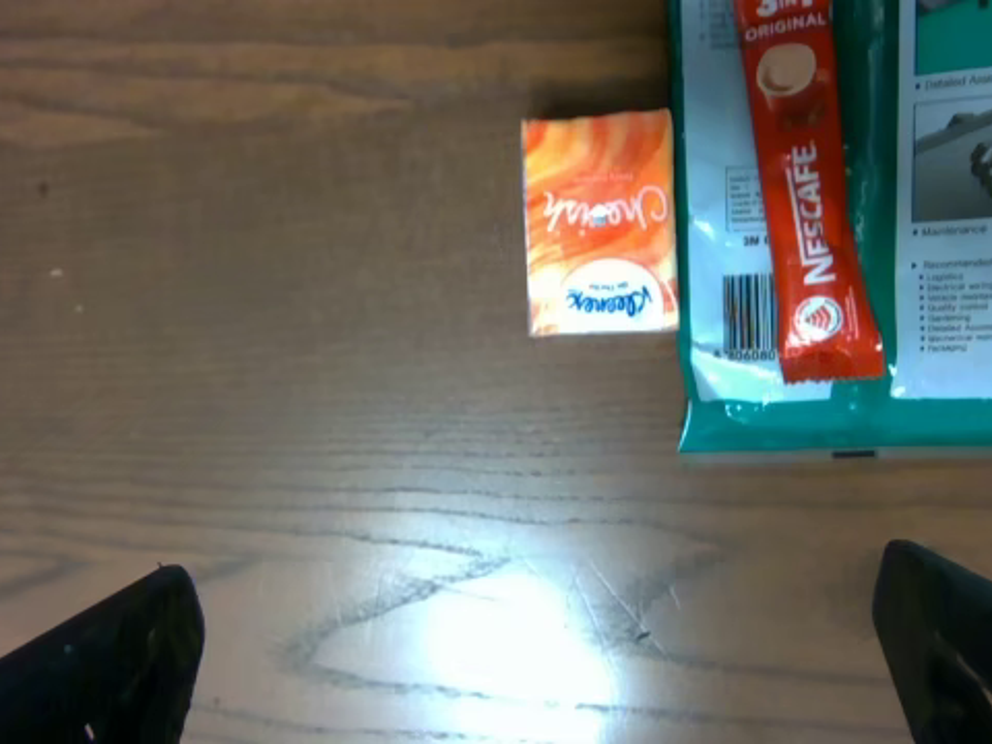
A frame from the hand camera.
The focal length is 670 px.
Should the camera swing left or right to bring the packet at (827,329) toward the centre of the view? right
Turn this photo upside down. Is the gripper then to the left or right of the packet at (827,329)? right
